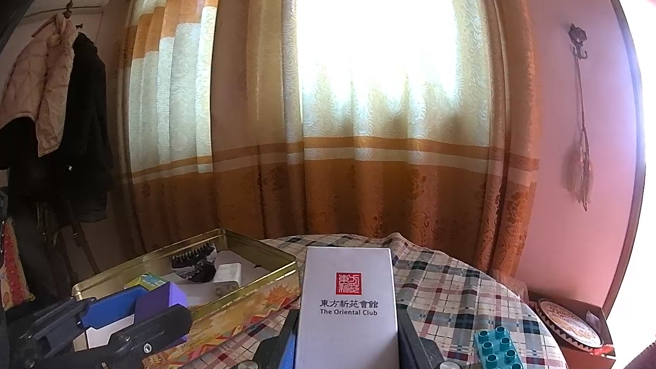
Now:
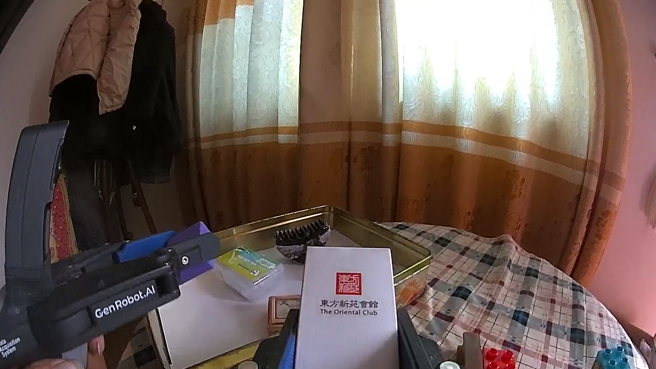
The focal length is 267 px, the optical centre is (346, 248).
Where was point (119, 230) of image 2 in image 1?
[65, 271]
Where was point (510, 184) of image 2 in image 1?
[411, 184]
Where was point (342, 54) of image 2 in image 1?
[248, 80]
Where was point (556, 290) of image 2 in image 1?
[445, 278]
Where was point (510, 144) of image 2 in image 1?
[408, 145]
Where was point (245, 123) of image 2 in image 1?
[169, 155]
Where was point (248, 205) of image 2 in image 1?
[179, 235]
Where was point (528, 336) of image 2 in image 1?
hidden
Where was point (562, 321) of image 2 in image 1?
[447, 308]
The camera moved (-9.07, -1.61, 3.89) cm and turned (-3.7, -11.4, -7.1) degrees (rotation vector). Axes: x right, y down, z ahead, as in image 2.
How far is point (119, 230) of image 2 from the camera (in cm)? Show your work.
Match in image 1: (65, 271)
Lens distortion: too large to triangulate
Estimated depth ≈ 106.9 cm
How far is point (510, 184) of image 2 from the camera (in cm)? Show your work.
Match in image 1: (411, 184)
Lens distortion: too large to triangulate
Estimated depth ≈ 55.0 cm
